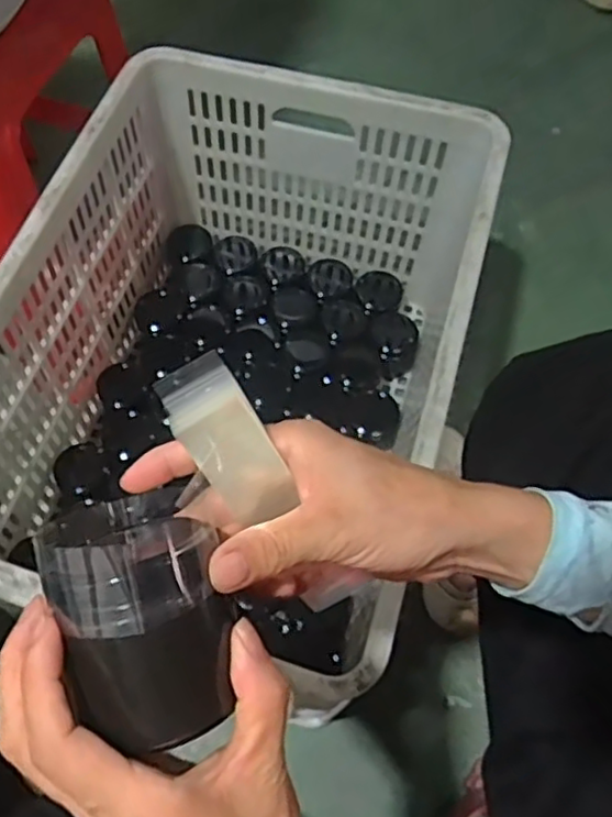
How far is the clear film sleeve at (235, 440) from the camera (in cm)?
29.6
